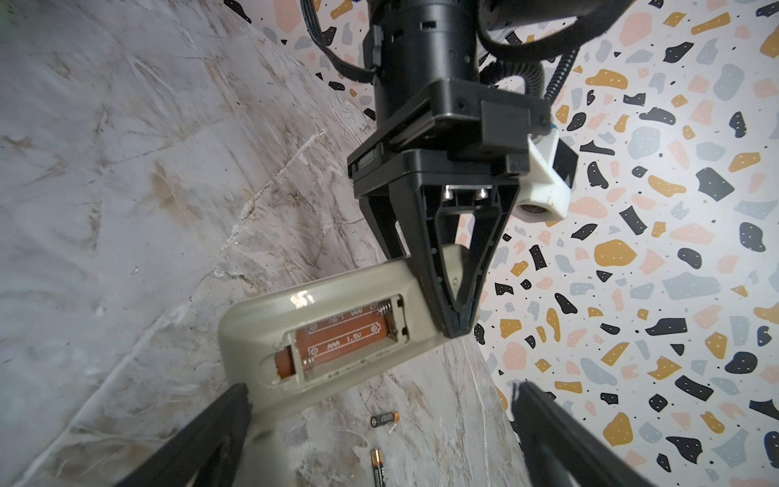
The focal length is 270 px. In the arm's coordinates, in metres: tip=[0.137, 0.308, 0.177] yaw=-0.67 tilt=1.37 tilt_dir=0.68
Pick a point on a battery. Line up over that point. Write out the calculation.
Battery: pixel (382, 418)
Where the gripper would land: (183, 466)
Offset right in the image: about 0.180 m
Offset up in the image: about 0.057 m
Image right, in the arm's axes = (cos(yaw), sin(yaw)) = (cos(-0.67), sin(-0.67)) = (0.784, -0.621)
Image up, in the arm's axes = (-sin(yaw), cos(yaw)) = (0.621, 0.784)
Move = offset right * image right + offset up * image up = 0.180 * (0.784, -0.621) + 0.057 * (0.621, 0.784) = (0.177, -0.067) m
Target = tip + move = (0.137, 0.308) + (0.177, -0.067) = (0.314, 0.241) m
Distance to move = sqrt(0.177^2 + (-0.067)^2) = 0.189 m
Lined up already (within 0.02 m)? 0.189 >= 0.02, so no
